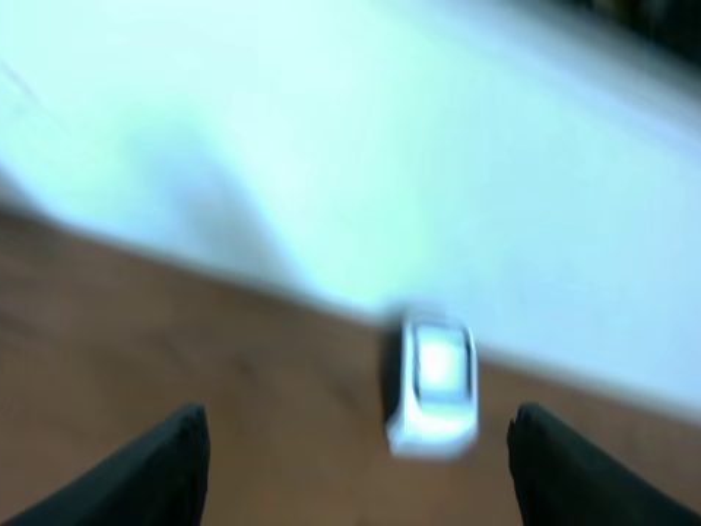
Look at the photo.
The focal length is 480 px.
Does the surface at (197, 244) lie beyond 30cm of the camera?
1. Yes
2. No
1.
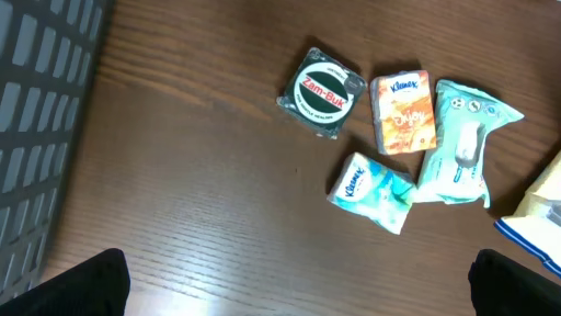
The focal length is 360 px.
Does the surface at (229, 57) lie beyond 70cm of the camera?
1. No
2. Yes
1.
